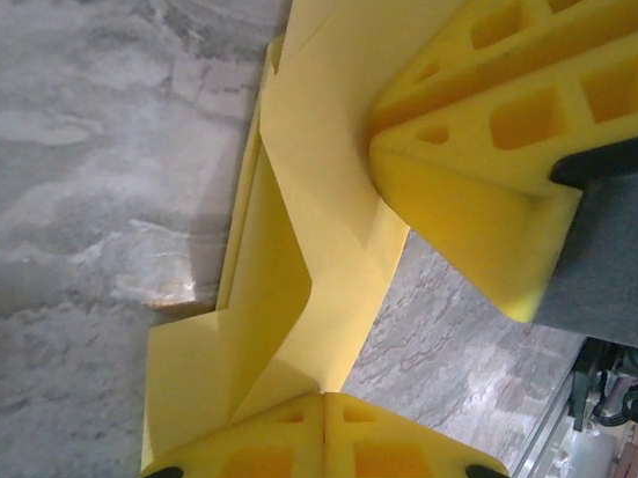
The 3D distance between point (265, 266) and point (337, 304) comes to 0.019m.
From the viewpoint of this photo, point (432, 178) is 0.074m away.
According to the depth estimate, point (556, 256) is 0.066m from the camera.
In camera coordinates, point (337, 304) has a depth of 0.085m.
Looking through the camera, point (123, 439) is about 0.063m away.
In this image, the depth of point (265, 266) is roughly 0.073m.
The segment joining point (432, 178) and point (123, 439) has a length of 0.061m.
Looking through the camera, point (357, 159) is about 0.086m away.
